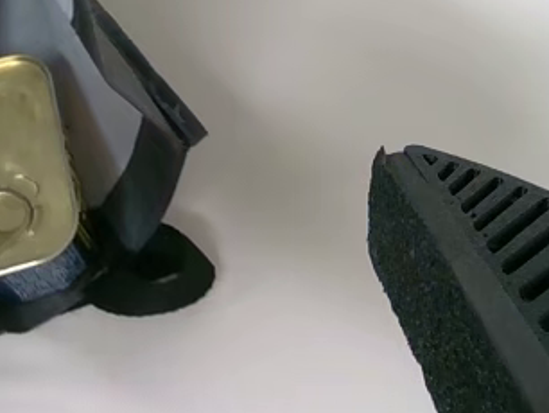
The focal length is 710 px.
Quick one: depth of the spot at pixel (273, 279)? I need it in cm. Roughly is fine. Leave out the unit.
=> 31
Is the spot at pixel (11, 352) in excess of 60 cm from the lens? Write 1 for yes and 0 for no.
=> 0
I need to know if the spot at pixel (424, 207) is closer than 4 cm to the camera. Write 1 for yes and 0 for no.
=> 0
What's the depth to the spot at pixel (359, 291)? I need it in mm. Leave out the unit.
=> 314
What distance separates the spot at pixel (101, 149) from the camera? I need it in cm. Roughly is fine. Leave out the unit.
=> 32
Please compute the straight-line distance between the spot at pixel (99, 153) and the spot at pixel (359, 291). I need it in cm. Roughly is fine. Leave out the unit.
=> 13
